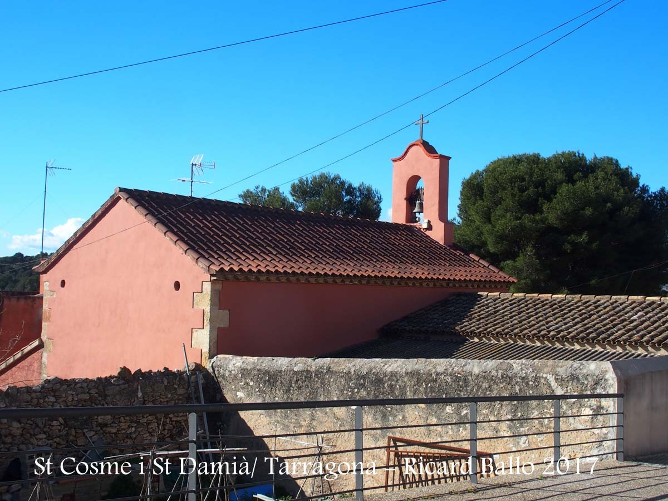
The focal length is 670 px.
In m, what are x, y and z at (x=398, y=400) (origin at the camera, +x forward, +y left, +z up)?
(4.71, -0.45, -1.06)

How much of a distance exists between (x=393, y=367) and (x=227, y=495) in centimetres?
289

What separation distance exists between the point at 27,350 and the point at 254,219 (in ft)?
19.5

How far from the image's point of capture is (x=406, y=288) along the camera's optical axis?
15336 millimetres

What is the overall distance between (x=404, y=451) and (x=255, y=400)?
3.12 metres

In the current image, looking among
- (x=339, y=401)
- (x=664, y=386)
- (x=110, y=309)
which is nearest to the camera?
(x=339, y=401)

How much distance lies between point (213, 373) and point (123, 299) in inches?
126

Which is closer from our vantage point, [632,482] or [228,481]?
[632,482]

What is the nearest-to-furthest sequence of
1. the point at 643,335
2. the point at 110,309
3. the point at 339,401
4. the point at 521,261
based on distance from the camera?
the point at 339,401 < the point at 643,335 < the point at 110,309 < the point at 521,261

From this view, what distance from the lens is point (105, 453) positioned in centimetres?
1070

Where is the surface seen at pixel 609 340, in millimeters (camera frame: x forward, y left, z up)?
(11484, -4742, -1555)

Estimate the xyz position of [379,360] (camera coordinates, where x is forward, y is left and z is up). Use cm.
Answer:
(982, -68, -162)

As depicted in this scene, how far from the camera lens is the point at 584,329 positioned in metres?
12.2

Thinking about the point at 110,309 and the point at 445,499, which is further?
the point at 110,309

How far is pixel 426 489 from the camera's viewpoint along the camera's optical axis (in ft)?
17.6

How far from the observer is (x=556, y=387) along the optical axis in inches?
310

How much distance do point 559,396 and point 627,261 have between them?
20.3 meters

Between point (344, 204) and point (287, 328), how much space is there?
2366cm

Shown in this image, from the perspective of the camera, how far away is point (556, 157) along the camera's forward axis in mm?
25672

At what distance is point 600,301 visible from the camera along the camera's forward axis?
1368cm

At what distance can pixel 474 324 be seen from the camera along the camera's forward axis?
13.7m

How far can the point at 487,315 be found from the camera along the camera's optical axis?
46.3 ft

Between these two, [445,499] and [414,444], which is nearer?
[445,499]
